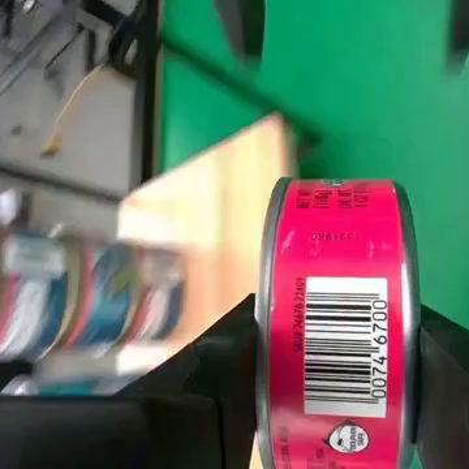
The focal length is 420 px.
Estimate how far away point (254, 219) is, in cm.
28.1
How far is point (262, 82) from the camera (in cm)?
36.5
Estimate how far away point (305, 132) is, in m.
0.317
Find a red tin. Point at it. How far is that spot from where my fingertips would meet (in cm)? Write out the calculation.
Where the fingertips would meet: pixel (334, 312), depth ≈ 11.0 cm
Red tin: pixel (338, 326), depth ≈ 8.4 cm
Forward = object depth - fingertip depth = 8.4 - 11.0 = -2.6 cm
Right of the fingertips ≈ -0.2 cm
Down from the fingertips ≈ -0.2 cm
Total distance = √(forward² + right² + down²) = √((-2.6)² + (-0.2)² + (-0.2)²) = 2.6 cm
